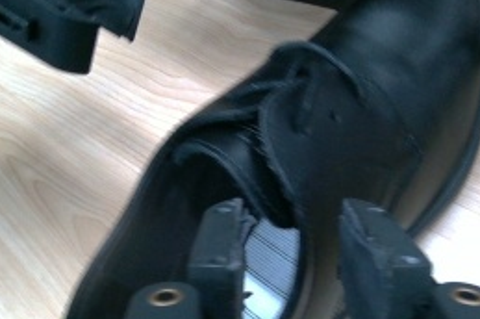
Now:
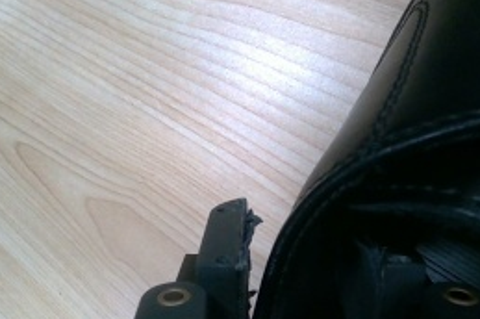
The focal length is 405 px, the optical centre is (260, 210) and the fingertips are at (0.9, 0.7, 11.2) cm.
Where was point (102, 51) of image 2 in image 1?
[103, 126]
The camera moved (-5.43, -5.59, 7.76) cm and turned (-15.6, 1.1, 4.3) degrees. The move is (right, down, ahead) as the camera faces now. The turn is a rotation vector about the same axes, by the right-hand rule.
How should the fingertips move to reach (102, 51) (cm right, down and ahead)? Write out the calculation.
Match in image 1: (103, 126)
Lens distortion: small
Without the rotation = (103, 126) rotated by (15.6, -1.1, -4.3) degrees = (67, 14)
Disparity in y = 14 - 51 = -37 px
Pixels from centre = 14 - 210 = -196 px
Depth = (focal length * move down - pixels from centre * move ahead) / disparity = (405 * (-5.59) - (-196) * 7.76) / (-37) = (-2263.95 - (-1520.96)) / (-37) = -742.99 / (-37) = 20.1 cm
Right of the camera = (x - centre x) * depth / focal length = (102 - 260) * 20.1 / 405 = -7.8 cm
Down from the camera = (y - centre y) * depth / focal length = (51 - 210) * 20.1 / 405 = -7.9 cm
Offset = (right, down, depth) - fingertips = (-7.8, -7.9, 20.1) - (0.9, 0.7, 11.2) = (-8.7, -8.6, 8.9) cm
Between the fingers? no
